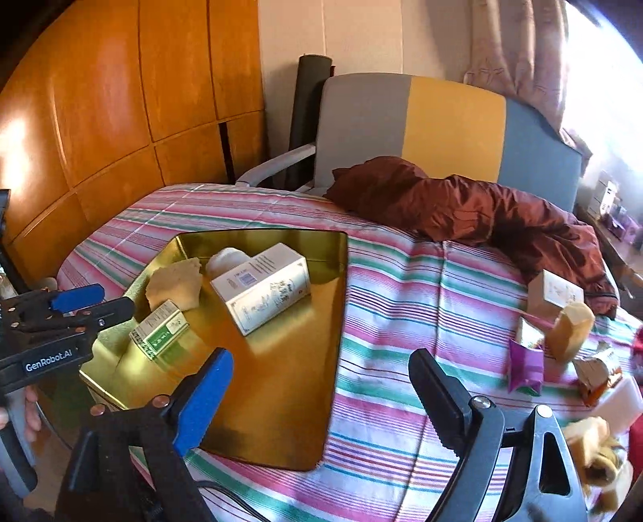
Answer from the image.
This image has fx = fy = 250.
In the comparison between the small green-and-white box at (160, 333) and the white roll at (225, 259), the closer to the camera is the small green-and-white box.
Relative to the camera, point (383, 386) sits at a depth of 22 cm.
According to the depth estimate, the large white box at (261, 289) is 24 cm from the camera.
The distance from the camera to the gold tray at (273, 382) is 22 cm.
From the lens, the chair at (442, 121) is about 68 cm away.
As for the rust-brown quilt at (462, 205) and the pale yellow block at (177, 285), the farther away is the rust-brown quilt.
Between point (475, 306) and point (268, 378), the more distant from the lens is point (475, 306).
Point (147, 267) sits 29 cm from the camera.
